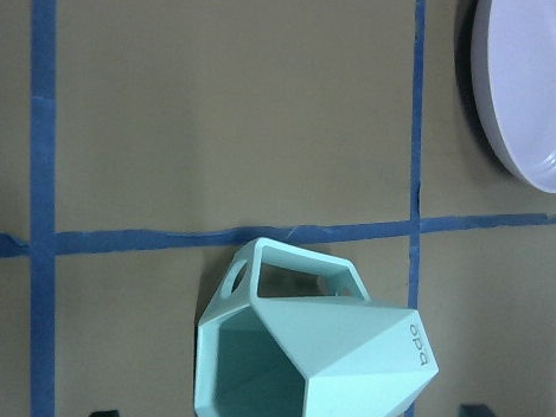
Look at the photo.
Query: From the camera, how far is the surface at (528, 162) (centimeters)? Reply in plain English.
Result: Around 44.3 cm.
Query: What's the depth to the surface at (402, 288) (centimeters)? Reply in plain English.
Result: That's 37.0 cm.
Query: Depth order question: does the surface at (383, 82) come after the surface at (243, 405) going away from the camera?
Result: Yes
Query: How far back from the lens is the surface at (133, 316) (centimeters)? Reply in plain English.
Result: Around 24.8 cm.
Query: the depth at the surface at (189, 353) (centimeters)? Reply in plain English.
Result: Around 26.7 cm.
Query: Let me know the depth of the surface at (232, 145). Answer in centimeters. Reply in plain English.
Result: It's about 28.0 cm away.
Query: I need the actual distance from the surface at (402, 288) to the surface at (232, 145), not the on-screen one. Answer in centimeters. Reply in plain English.
Result: I get 16.2 cm.
